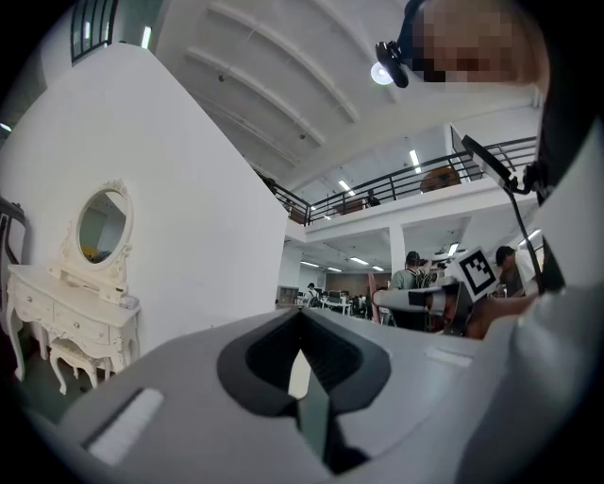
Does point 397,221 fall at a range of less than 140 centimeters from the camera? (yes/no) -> No
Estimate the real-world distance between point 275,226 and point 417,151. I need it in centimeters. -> About 618.5 centimeters
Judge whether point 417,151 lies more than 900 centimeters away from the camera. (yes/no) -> No
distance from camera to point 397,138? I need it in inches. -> About 124.2 inches
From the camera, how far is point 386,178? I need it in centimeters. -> About 285.4 centimeters
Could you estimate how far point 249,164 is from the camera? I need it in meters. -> About 5.910 meters
